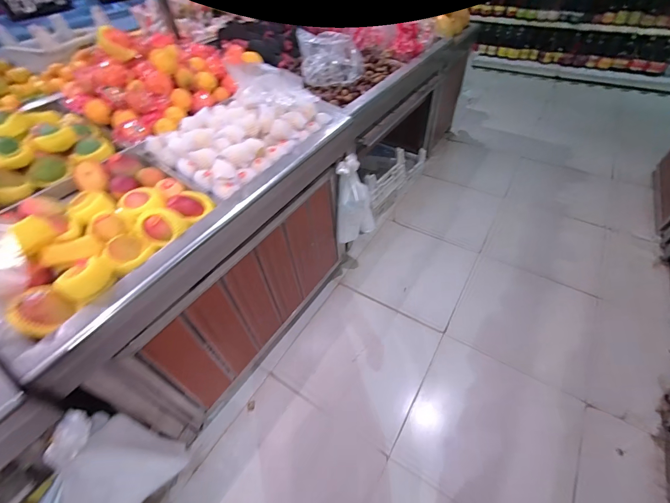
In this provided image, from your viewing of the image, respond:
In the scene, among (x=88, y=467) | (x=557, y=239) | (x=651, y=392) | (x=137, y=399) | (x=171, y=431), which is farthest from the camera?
(x=557, y=239)

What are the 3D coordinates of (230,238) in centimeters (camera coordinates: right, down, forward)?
(-31.4, -3.8, 95.5)

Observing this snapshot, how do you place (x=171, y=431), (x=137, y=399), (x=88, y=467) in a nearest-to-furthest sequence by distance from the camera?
(x=88, y=467) → (x=137, y=399) → (x=171, y=431)

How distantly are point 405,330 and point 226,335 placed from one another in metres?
0.81

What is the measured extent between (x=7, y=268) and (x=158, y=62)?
34.78 inches

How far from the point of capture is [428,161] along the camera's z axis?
2.42 metres

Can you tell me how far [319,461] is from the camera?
118.9cm

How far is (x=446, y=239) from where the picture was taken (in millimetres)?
1916

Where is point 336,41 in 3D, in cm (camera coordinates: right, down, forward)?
(0.5, -91.8, 139.4)

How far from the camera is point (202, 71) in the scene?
1249 millimetres

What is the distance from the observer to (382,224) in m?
1.97

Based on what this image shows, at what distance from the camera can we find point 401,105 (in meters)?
1.64

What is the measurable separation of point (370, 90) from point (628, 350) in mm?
1585

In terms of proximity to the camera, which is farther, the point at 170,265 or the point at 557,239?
the point at 557,239

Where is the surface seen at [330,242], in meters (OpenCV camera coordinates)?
(-0.023, -0.042, 1.496)

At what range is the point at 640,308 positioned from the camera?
4.907ft

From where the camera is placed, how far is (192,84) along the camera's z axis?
4.001 ft

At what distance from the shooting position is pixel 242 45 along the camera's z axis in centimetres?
142.5

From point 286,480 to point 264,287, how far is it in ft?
2.30

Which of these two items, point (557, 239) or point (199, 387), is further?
point (557, 239)

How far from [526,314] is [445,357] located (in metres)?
0.44

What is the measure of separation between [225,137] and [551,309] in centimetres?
157.8

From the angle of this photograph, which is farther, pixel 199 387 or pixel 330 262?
pixel 330 262
